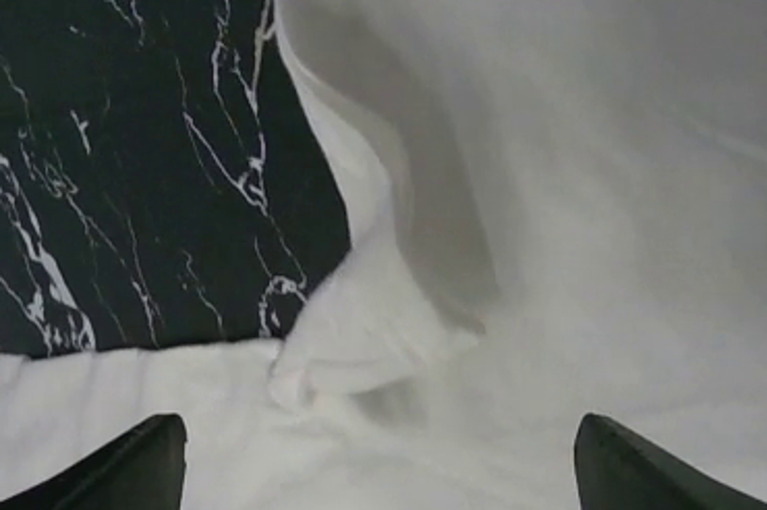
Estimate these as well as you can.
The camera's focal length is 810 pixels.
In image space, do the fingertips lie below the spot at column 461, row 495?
no
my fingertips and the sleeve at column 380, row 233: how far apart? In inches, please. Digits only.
2.8
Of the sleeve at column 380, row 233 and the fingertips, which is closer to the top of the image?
the sleeve at column 380, row 233
